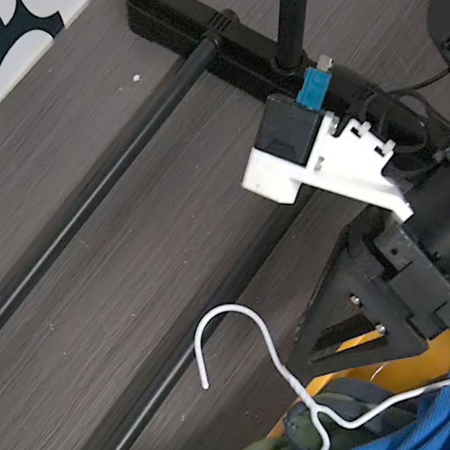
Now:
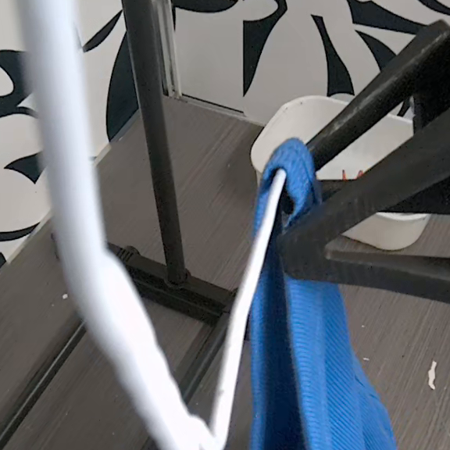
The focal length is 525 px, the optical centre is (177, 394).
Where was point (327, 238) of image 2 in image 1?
moved
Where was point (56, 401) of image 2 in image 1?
[119, 214]
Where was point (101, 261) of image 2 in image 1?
moved
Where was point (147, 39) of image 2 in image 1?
out of view
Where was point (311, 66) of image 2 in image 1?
out of view
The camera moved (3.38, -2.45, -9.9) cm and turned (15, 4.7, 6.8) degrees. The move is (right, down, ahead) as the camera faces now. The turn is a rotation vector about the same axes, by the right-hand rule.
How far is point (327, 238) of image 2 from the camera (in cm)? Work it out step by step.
In image 1: it moved, so can't triangulate
Estimated depth: about 17.9 cm
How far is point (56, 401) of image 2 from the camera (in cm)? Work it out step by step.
In image 1: (119, 214)
Lens distortion: small, but non-square pixels can throw off triangulation
Estimated depth: about 61.2 cm
